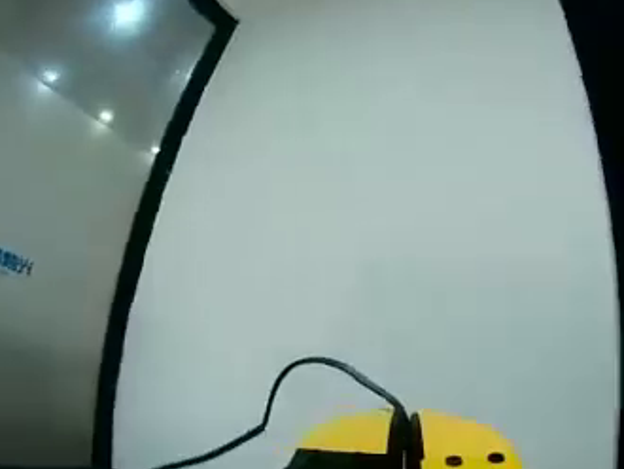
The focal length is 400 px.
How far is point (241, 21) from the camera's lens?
4.470 ft

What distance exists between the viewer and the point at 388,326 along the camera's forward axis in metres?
0.690

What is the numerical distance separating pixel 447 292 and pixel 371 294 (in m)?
0.142

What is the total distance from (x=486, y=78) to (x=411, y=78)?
177 mm

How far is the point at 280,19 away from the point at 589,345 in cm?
127.9

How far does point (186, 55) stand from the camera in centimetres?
125.9

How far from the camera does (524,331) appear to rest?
1.840 feet

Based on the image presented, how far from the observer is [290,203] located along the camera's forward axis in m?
0.903

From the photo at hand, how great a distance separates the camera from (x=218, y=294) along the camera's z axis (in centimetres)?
93.7

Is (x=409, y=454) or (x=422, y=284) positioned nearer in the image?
(x=409, y=454)

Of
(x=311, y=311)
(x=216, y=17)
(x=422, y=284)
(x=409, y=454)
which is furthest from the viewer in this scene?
(x=216, y=17)

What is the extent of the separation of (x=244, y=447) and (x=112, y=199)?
78.3 centimetres

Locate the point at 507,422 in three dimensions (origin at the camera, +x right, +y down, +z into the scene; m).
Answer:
(0.293, 0.305, 0.528)

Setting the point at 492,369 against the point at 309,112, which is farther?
the point at 309,112

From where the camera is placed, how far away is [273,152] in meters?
0.991

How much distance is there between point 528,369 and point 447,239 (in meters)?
0.272

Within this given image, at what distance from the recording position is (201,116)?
124.2cm

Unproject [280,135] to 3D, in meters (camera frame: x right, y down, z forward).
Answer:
(-0.085, -0.250, 1.000)

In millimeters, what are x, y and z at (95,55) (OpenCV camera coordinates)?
(-675, -502, 979)

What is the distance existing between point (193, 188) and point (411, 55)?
0.691 m

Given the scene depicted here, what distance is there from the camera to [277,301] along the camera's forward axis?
837 mm

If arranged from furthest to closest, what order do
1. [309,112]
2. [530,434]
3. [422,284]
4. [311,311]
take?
[309,112]
[311,311]
[422,284]
[530,434]

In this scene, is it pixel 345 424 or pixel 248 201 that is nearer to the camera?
pixel 345 424
